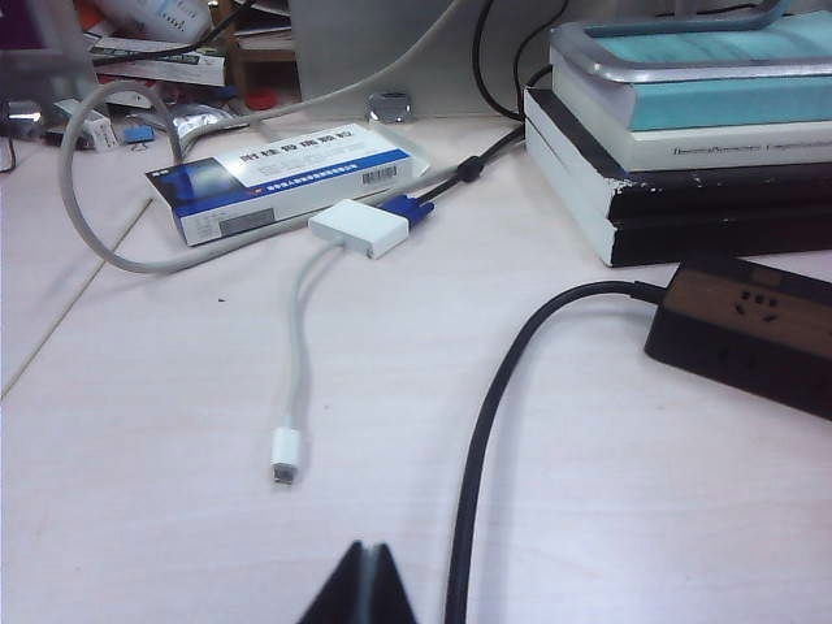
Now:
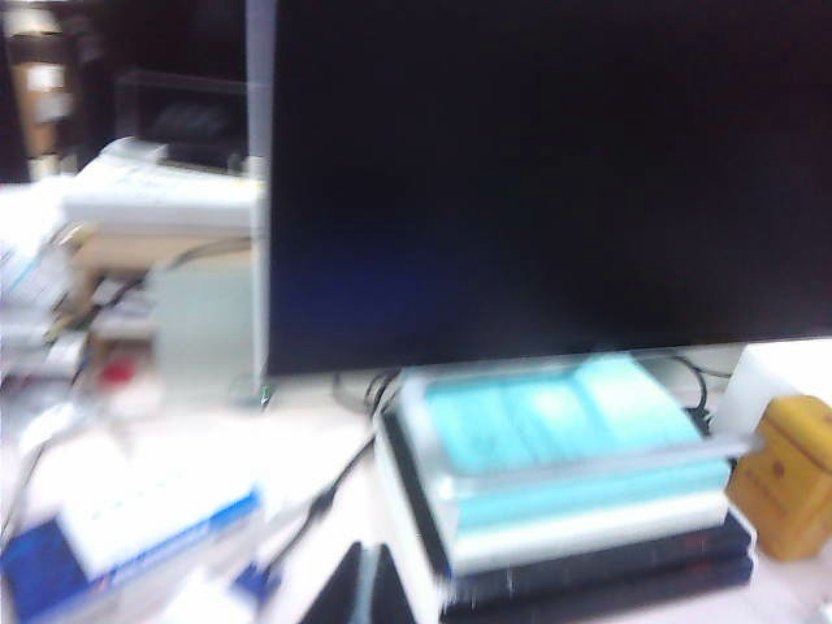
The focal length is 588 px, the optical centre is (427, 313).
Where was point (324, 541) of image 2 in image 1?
[474, 192]
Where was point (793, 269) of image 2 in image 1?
out of view
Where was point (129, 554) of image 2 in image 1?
[282, 175]
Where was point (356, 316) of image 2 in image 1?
out of view
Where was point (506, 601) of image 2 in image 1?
[691, 197]
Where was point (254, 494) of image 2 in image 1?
[400, 150]
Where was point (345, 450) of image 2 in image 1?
[491, 142]
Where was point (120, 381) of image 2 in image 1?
[264, 109]
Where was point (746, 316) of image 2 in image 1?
out of view
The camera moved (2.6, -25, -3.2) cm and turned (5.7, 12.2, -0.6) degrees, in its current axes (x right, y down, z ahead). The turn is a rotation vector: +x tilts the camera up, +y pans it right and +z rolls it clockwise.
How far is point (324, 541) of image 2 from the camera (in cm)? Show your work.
In image 1: (474, 192)
Lens distortion: small
Without the rotation = (474, 192) rotated by (-5.7, -12.2, 0.6) degrees = (349, 251)
Parallax in y = 251 - 541 = -290 px
Pixels from centre = 251 - 313 = -62 px
Depth = (focal length * move down - pixels from centre * move ahead) / parallax = (588 * (-25) - (-62) * (-3.2)) / (-290) = (-14700 - 198.4) / (-290) = -14898.4 / (-290) = 51.4 cm
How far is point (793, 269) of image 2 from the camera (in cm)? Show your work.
In image 1: out of view, so can't triangulate
Depth by eye ~ 49.3 cm
